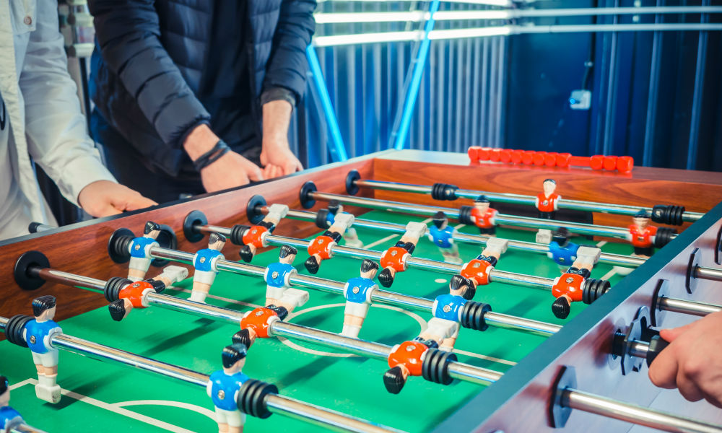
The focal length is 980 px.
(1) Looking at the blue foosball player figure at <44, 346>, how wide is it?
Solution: roughly 32 mm
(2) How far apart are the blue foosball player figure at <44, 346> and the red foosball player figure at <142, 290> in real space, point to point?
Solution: ~151 mm
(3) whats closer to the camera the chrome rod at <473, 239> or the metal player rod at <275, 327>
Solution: That's the metal player rod.
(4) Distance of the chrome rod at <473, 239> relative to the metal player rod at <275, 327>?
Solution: Straight line: 444 mm.
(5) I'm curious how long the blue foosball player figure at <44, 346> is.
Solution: It comes to about 115 mm.
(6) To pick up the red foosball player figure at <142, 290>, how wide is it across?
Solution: I'd say 31 mm.
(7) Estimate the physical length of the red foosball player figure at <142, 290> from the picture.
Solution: Around 106 mm long.
